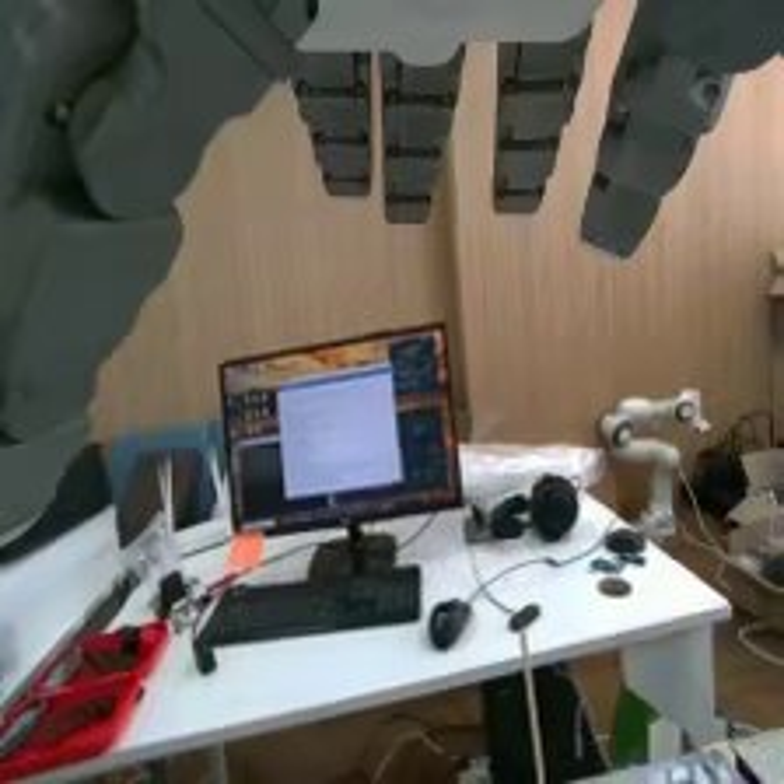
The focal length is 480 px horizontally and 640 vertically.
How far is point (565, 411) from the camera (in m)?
2.622
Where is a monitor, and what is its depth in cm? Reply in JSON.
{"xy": [344, 435], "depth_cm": 109.6}
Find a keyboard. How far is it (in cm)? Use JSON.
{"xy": [313, 603], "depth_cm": 96.1}
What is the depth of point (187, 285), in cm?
262.1
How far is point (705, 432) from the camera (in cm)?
277.5
